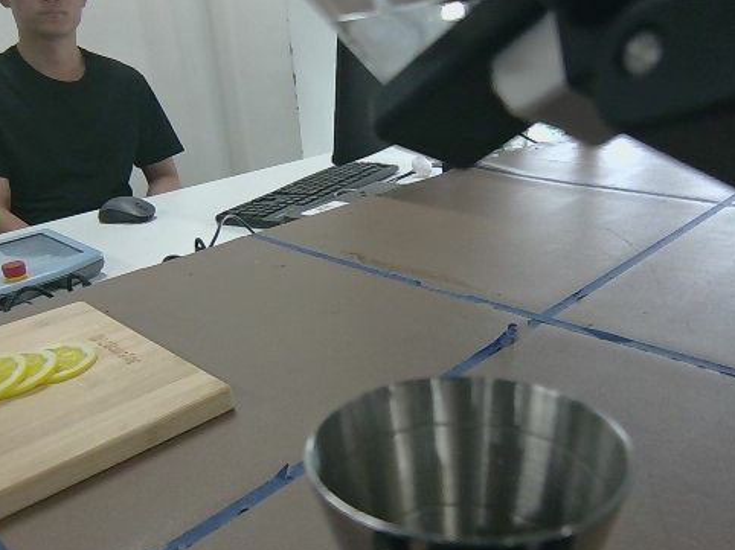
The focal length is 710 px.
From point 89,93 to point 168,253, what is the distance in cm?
78.6

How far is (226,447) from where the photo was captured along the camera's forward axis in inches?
17.05

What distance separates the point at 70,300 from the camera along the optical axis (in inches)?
26.85

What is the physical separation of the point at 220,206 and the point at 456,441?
1263 mm

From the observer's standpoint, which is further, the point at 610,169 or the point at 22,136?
the point at 22,136

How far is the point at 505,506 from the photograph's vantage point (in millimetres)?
160

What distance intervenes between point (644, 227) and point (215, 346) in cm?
48.5

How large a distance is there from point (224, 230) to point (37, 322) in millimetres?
643

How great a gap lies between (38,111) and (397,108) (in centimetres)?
172.8

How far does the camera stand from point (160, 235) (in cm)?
122.6

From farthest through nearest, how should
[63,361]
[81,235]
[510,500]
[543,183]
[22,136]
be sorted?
[22,136], [81,235], [543,183], [63,361], [510,500]

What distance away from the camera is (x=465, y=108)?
114 mm

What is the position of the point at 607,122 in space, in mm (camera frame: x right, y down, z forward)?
(28, -18, 81)

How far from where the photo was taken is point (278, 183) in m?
1.517

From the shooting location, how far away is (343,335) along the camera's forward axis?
569mm

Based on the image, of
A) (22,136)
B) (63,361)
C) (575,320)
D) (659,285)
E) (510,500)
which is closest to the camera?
(510,500)

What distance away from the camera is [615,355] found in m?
0.504

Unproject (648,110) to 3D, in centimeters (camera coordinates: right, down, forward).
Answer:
(3.0, -1.8, 7.5)

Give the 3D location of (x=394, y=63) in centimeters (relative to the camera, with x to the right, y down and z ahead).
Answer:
(0.4, -3.5, 11.8)

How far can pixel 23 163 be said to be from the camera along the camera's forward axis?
162.2 cm

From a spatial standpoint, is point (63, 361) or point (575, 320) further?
point (575, 320)

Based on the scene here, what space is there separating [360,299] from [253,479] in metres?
0.261

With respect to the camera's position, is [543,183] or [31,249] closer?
[543,183]
